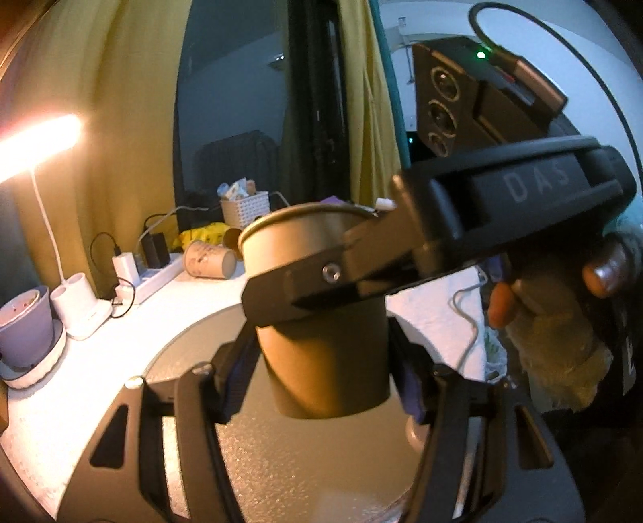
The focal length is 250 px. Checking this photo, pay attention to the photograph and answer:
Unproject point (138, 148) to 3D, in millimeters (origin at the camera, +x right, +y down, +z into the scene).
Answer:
(-350, -217, 344)

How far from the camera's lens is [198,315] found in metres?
0.322

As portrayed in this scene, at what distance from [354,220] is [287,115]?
4.147 feet

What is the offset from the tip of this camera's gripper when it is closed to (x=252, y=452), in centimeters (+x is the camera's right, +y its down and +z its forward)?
(-5.0, 10.9, 0.8)

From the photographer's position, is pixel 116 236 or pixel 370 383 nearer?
pixel 370 383

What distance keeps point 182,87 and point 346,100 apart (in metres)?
0.855

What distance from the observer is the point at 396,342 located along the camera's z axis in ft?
0.315

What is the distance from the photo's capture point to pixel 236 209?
21.95 inches

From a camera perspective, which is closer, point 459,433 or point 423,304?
point 459,433

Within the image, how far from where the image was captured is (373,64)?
1.023 m

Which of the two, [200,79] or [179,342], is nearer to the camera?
[179,342]

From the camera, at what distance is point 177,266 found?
1.504ft

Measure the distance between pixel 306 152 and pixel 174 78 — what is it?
89.3 cm

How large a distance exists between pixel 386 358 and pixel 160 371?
24.5cm

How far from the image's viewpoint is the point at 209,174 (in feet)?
2.249

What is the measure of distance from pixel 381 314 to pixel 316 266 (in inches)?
1.73

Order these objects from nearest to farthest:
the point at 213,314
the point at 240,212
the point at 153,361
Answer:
the point at 153,361 → the point at 213,314 → the point at 240,212

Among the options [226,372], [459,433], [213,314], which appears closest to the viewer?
[459,433]

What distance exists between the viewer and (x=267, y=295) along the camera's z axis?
8.0 cm

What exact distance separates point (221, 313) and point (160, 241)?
24.3cm

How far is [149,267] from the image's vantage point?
0.424 m

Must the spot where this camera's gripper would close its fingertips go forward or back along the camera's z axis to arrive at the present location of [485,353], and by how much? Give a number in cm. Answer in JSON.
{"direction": "forward", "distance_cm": 8.7}

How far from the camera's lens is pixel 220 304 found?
349 millimetres

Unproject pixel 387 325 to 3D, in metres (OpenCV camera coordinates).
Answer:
(0.031, 0.029, 0.105)

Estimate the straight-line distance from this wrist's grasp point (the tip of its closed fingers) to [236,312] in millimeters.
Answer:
223

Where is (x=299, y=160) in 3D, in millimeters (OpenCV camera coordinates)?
(-100, -515, 1191)

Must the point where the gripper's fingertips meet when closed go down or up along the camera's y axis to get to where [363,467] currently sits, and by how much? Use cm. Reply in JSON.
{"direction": "down", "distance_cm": 11.0}
